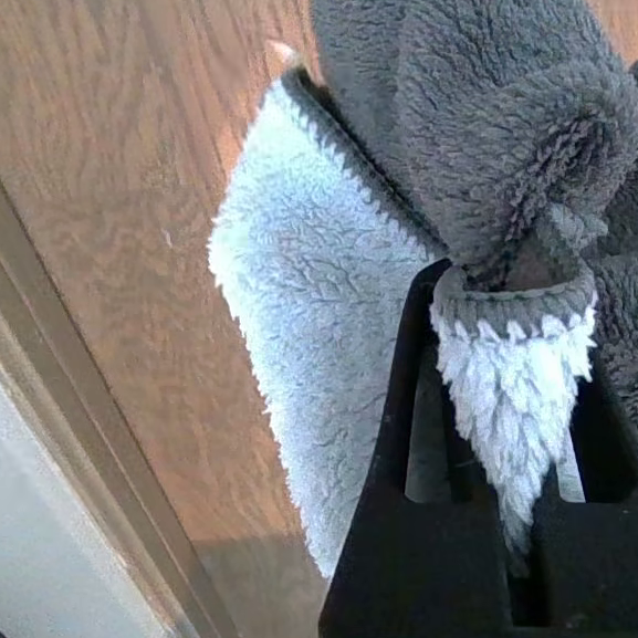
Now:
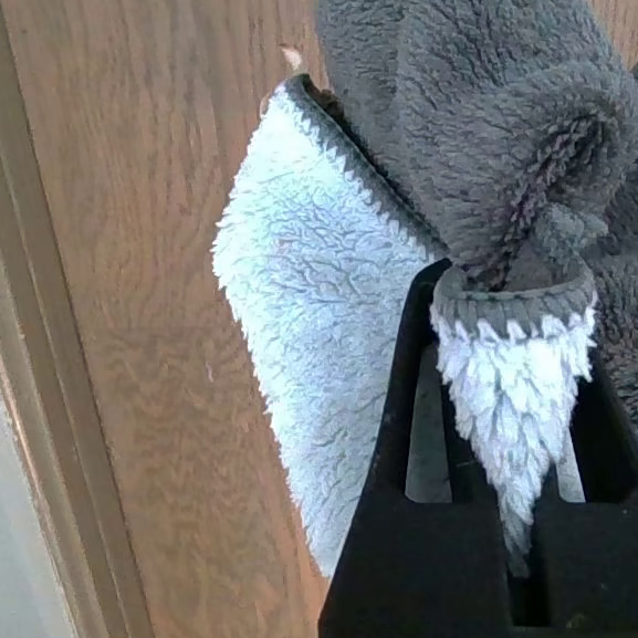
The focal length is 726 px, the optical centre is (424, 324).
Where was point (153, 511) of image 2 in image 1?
[136, 379]
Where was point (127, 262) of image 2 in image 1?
[50, 126]
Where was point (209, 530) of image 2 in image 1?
[197, 391]
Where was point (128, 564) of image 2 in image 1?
[121, 430]
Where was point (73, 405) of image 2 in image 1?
[26, 287]
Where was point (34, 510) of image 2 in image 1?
[9, 398]
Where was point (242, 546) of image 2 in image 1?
[233, 403]
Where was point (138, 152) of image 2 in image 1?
out of view
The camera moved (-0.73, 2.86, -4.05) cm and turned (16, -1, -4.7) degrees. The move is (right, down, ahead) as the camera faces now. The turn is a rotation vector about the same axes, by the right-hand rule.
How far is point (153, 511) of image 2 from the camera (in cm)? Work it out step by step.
In image 1: (136, 379)
Lens distortion: small
Corrected for the turn = (136, 379) rotated by (-16, 1, 4.7) degrees = (122, 566)
Parallax in y = 566 − 511 = 55 px
Pixels from centre = 566 − 324 = 242 px
Depth = (focal length × move down − pixels from centre × move ahead) / parallax = (726 × 2.86 − 242 × (-4.05)) / 55 = (2076.36 − (-980.1)) / 55 = 3056.46 / 55 = 55.6 cm
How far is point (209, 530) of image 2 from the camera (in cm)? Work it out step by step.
In image 1: (197, 391)
Lens distortion: small
Corrected for the turn = (197, 391) rotated by (-16, 1, 4.7) degrees = (183, 585)
Parallax in y = 585 − 530 = 55 px
Pixels from centre = 585 − 324 = 261 px
Depth = (focal length × move down − pixels from centre × move ahead) / parallax = (726 × 2.86 − 261 × (-4.05)) / 55 = (2076.36 − (-1057.05)) / 55 = 3133.41 / 55 = 57.0 cm
